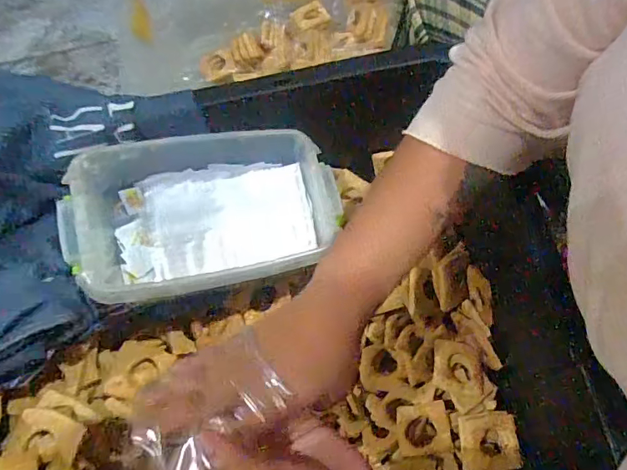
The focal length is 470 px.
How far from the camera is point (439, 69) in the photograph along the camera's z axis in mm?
465

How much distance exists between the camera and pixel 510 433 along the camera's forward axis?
0.464m

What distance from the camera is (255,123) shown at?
1.626 ft

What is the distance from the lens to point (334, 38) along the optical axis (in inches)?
33.84

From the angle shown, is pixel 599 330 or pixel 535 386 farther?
pixel 535 386

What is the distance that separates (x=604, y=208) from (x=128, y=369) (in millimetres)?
474

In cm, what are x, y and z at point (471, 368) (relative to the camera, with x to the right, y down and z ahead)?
(18.0, 15.2, 50.2)

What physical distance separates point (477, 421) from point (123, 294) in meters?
0.370

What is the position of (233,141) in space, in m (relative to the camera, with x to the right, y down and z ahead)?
(-0.073, -0.091, 0.489)

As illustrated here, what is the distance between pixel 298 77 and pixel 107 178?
0.680 ft

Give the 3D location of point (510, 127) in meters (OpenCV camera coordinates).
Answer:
(0.134, -0.073, 0.301)

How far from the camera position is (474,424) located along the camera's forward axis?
1.579ft

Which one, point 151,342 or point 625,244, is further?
point 151,342

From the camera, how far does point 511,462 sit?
0.450 meters

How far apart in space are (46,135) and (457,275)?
421mm

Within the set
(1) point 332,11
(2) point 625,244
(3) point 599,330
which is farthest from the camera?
(1) point 332,11

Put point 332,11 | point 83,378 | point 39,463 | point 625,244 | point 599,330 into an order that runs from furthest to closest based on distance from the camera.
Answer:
point 332,11
point 83,378
point 39,463
point 599,330
point 625,244

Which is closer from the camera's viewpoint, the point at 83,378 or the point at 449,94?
the point at 449,94

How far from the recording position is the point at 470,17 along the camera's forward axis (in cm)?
42.1

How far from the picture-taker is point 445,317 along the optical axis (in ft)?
1.714

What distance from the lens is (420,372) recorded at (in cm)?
52.0

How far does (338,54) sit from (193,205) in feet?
1.550

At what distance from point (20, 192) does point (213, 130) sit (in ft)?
0.566
